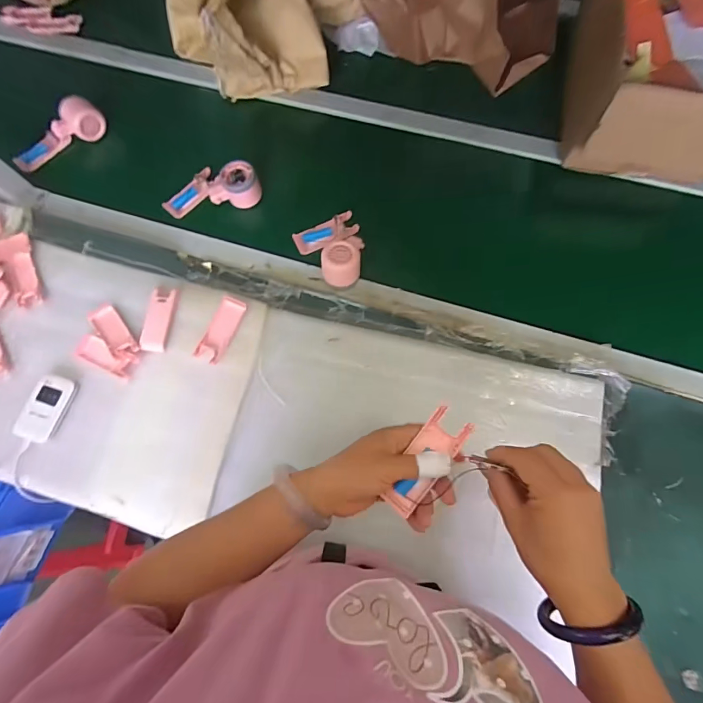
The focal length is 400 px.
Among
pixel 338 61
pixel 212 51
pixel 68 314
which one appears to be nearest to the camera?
pixel 212 51

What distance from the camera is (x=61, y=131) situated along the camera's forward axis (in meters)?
0.723

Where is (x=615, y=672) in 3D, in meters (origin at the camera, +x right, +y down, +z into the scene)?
(0.182, 0.222, 0.277)

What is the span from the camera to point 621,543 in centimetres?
53.1

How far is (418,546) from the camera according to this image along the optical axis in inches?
20.00

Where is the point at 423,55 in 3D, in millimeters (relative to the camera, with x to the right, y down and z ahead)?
(131, -537, 730)

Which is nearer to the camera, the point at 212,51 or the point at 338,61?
the point at 212,51

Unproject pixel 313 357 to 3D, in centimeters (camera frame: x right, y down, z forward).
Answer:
(-5.8, 0.9, 60.7)

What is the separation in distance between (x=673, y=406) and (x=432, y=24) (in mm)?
712

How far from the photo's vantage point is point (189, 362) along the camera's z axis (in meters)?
0.597

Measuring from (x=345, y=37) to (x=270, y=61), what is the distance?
18.6cm

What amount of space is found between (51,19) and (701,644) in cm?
151.2

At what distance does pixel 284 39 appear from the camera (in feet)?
2.254

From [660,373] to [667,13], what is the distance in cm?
52.0

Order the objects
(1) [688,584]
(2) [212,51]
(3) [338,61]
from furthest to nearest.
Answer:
(3) [338,61] → (2) [212,51] → (1) [688,584]

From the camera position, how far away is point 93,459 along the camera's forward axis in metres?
0.577

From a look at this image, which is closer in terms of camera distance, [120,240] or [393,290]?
[393,290]

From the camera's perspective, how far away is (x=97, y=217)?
27.41 inches

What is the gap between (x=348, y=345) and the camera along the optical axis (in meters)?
0.609

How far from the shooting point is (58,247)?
2.228 ft

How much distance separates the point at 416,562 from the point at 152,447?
39.1 cm

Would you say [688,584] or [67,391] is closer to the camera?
[688,584]

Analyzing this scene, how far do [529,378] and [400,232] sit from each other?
551mm
